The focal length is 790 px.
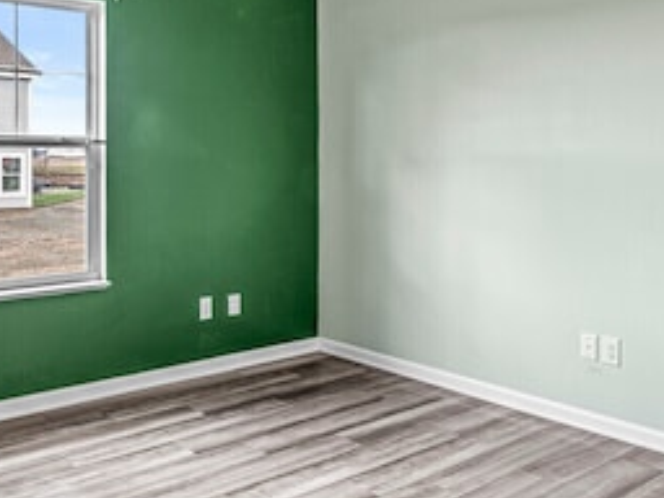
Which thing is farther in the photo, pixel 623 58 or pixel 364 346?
pixel 364 346

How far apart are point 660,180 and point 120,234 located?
246 centimetres

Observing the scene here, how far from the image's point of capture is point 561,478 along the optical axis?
3230mm

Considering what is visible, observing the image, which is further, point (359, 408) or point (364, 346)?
point (364, 346)

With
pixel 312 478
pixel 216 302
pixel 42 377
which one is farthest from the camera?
pixel 216 302

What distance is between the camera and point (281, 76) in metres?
4.64

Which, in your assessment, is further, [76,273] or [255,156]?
[255,156]

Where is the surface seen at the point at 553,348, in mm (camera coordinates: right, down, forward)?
(978, 434, 3878)

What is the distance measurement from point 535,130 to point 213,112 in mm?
1667

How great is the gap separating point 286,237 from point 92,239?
129cm

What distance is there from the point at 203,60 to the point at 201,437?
6.54 feet

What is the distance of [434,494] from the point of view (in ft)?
9.95

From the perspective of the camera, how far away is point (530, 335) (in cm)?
395

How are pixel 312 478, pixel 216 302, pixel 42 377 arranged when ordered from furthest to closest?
pixel 216 302 > pixel 42 377 > pixel 312 478

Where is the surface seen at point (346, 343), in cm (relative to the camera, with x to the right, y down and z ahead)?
(6, 55, 487)

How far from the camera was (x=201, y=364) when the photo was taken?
436 cm

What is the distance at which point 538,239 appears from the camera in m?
3.88

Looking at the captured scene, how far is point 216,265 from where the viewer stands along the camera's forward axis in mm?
4423

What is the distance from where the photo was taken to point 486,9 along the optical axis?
3.97 metres

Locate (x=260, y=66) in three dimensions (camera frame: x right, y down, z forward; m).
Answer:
(-0.42, -1.07, 4.51)

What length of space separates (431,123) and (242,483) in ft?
7.07

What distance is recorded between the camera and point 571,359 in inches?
150

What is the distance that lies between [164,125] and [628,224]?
2.24 m
